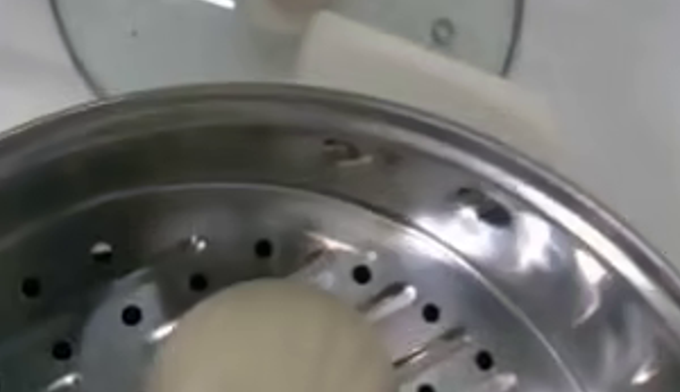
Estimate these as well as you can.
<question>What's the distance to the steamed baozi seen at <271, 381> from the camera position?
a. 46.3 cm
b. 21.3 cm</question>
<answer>b.</answer>
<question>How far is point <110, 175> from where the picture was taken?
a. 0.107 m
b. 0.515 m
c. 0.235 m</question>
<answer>c.</answer>
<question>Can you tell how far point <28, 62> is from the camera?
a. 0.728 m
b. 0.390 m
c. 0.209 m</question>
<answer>b.</answer>
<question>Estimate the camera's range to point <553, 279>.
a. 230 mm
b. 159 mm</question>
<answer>a.</answer>
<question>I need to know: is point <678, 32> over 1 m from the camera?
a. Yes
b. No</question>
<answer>b.</answer>
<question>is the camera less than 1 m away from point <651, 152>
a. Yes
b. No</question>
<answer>a.</answer>
